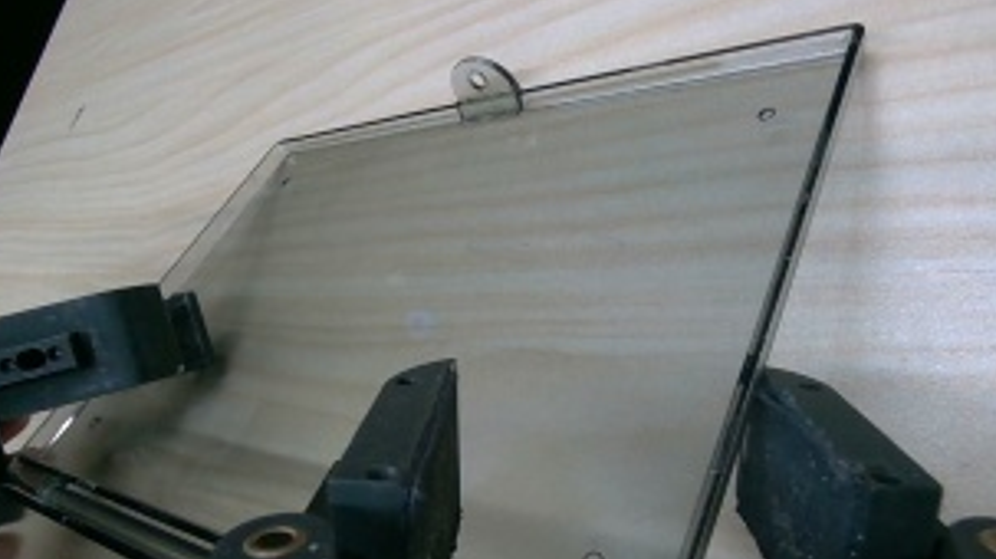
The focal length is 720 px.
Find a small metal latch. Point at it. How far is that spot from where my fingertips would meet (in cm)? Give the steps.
Where the fingertips would meet: at (597, 416), depth ≈ 11.2 cm
Small metal latch: at (481, 80), depth ≈ 18.9 cm
Ahead = object depth - fingertip depth = 18.9 - 11.2 = 7.7 cm
Right of the fingertips ≈ -2.5 cm
Down from the fingertips ≈ -8.4 cm
Distance = √(ahead² + right² + down²) = √(7.7² + (-2.5)² + (-8.4)²) = 11.7 cm
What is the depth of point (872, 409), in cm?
11.3
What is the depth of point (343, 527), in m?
0.07
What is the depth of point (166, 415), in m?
0.23
